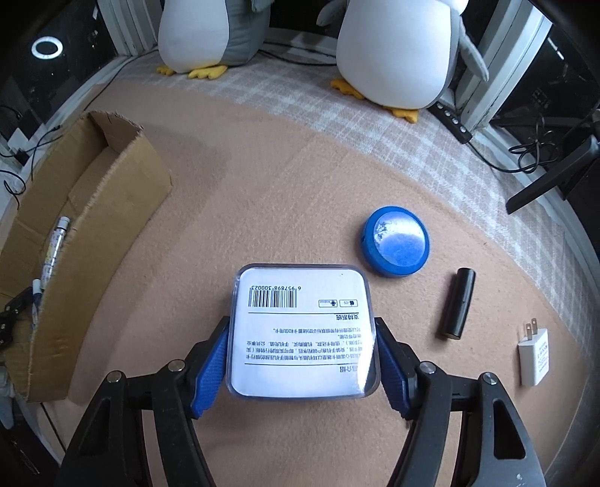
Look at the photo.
nearest to cam (pixel 351,166|the blue disc at 396,245):
the blue disc at 396,245
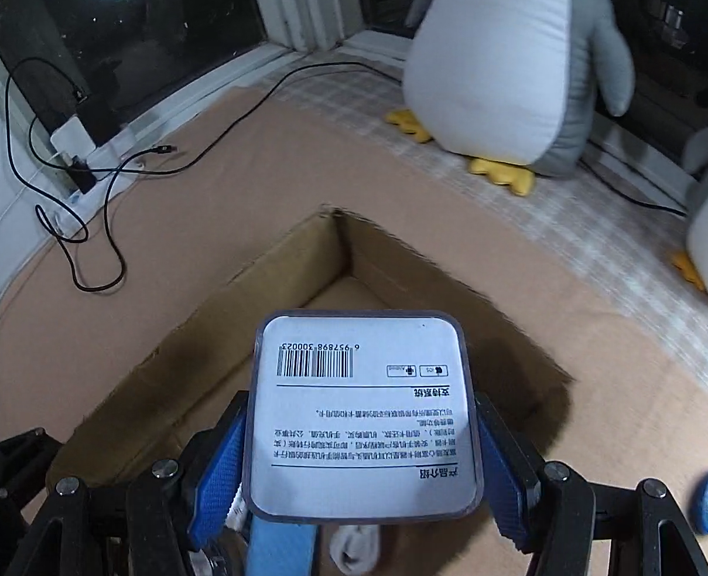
nearest to cam (the open brown cardboard box at 405,259|the white barcode label at 363,415):
the white barcode label
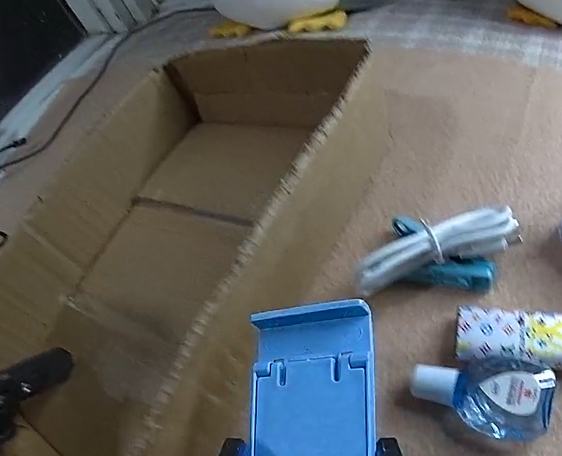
nearest to cam (pixel 67,420|the patterned tube at 542,339):
the patterned tube at 542,339
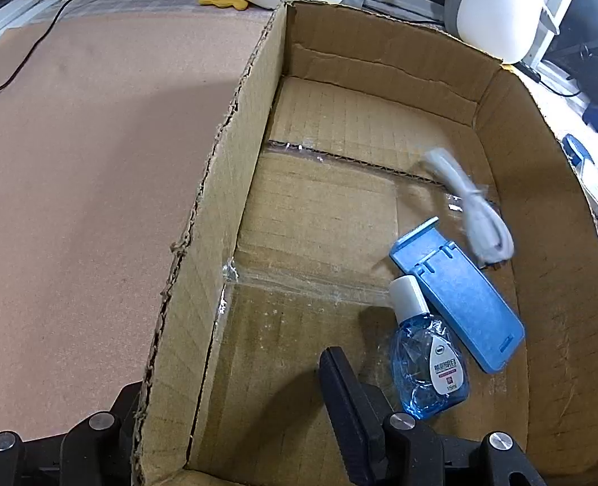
nearest to cam (the tan carpeted floor at 34,194|the small blue bottle at 427,358):
the small blue bottle
